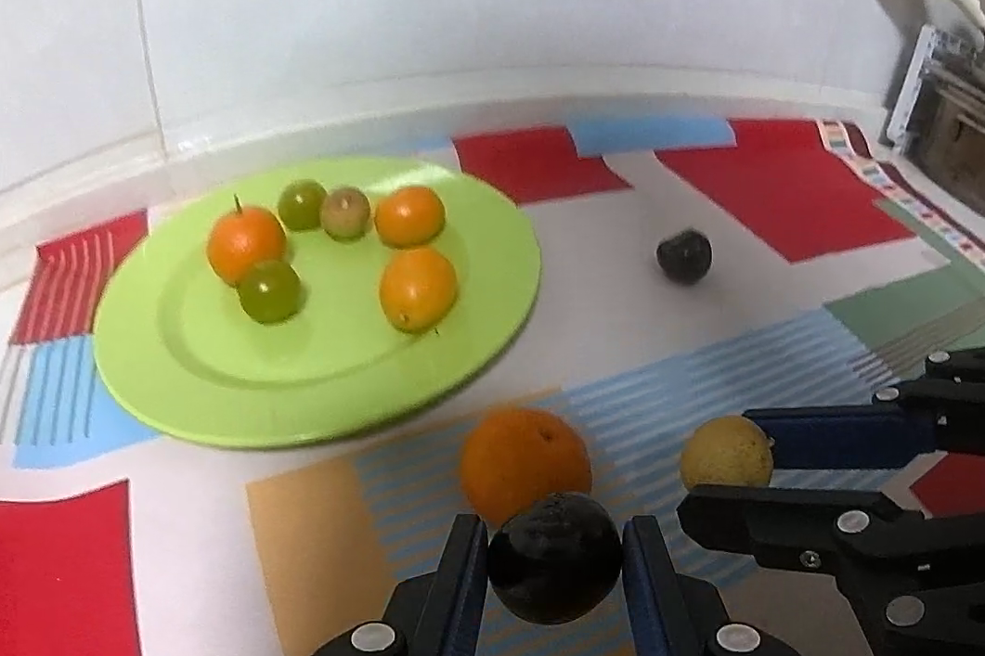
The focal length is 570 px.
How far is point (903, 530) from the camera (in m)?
0.096
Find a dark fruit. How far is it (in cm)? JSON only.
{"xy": [558, 559], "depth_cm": 11.4}
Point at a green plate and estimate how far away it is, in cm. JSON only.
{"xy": [181, 357], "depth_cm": 20.9}
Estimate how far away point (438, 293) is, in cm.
22.8
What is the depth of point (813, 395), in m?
0.246
